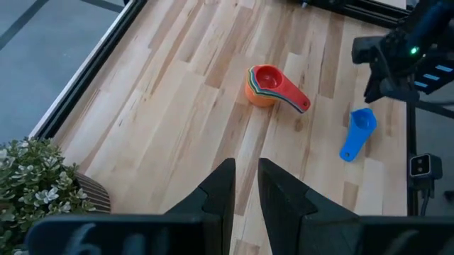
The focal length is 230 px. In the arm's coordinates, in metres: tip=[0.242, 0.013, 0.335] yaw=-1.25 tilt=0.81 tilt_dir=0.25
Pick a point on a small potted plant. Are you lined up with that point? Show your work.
Small potted plant: at (45, 188)
Going straight down, the gripper lands at: (220, 222)
Offset right in the image ~ -0.206 m
Offset up in the image ~ 0.022 m
Image right, in the arm's axes = (cos(yaw), sin(yaw)) = (cos(-1.25), sin(-1.25)) = (0.315, -0.949)
Image up, in the arm's axes = (-sin(yaw), cos(yaw)) = (0.949, 0.315)
Move = offset right * image right + offset up * image up = -0.206 * (0.315, -0.949) + 0.022 * (0.949, 0.315) = (-0.044, 0.202) m
New position = tip + move = (0.242, 0.013) + (-0.044, 0.202) = (0.198, 0.215) m
Distance to move = sqrt((-0.044)**2 + 0.202**2) = 0.207 m
Lined up (within 0.02 m)? 0.207 >= 0.02, so no
